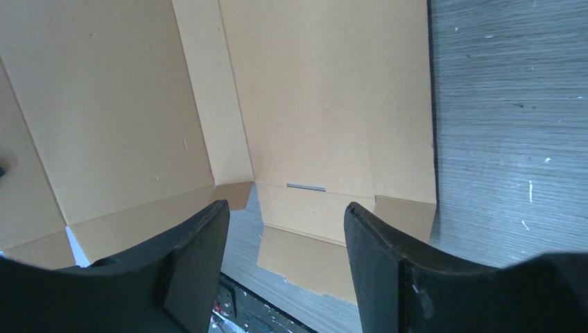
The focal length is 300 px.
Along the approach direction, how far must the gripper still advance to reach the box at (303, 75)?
19.0 cm.
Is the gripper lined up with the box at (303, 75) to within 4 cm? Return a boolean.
False
